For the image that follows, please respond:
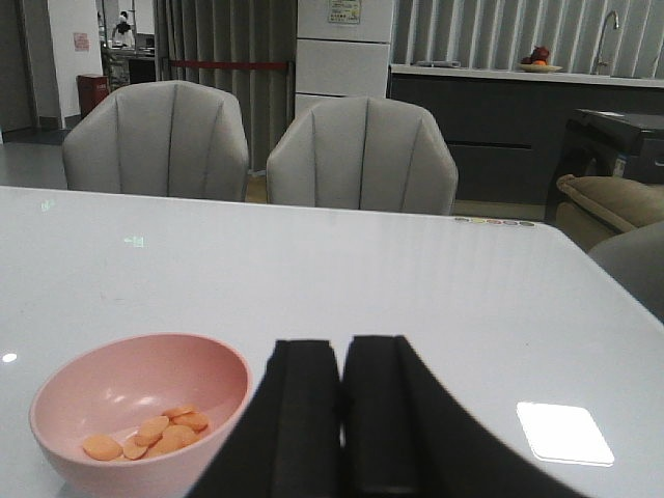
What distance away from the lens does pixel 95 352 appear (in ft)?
1.21

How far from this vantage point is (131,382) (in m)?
0.38

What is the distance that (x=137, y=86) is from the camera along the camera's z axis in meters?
1.39

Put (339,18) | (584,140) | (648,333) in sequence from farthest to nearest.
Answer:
(339,18) → (584,140) → (648,333)

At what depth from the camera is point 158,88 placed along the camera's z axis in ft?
4.57

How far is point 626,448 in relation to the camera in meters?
0.39

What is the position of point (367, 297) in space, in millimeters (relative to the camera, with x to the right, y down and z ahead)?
(46, 72, 606)

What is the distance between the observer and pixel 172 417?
1.235ft

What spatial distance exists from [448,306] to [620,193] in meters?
1.06

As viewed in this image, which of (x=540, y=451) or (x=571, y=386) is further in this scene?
(x=571, y=386)

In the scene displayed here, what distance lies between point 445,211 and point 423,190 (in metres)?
0.08

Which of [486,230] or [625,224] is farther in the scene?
[625,224]

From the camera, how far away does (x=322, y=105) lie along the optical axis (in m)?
1.34

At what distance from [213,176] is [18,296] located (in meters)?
0.81

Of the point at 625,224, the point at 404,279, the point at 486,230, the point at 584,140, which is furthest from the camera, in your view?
the point at 584,140

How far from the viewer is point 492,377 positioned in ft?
1.54

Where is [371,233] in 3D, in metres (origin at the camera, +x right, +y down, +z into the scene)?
(0.069, -0.005, 0.813)

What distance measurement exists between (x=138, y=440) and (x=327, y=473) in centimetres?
32.3

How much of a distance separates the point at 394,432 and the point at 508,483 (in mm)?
26

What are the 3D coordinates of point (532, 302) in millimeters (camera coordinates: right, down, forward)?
(245, 79, 616)

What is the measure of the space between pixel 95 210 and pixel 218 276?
0.34m

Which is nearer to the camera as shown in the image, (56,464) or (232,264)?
(56,464)

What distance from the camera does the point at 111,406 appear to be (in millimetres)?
375
